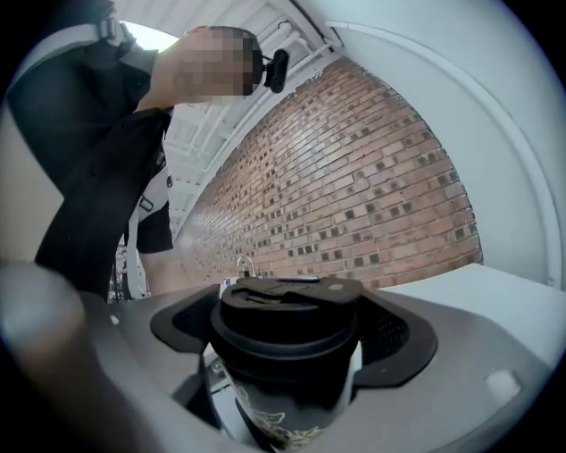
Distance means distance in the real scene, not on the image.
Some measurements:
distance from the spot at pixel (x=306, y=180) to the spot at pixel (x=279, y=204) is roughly 10.1 in
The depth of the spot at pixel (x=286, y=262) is 34.9 in.
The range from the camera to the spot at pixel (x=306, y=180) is 32.2 in.
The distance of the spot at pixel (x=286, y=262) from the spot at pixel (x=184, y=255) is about 148.0 in.
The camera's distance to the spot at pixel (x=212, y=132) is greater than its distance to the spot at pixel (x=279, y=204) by 18.1 in.
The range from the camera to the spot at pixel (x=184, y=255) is 130.8 in.
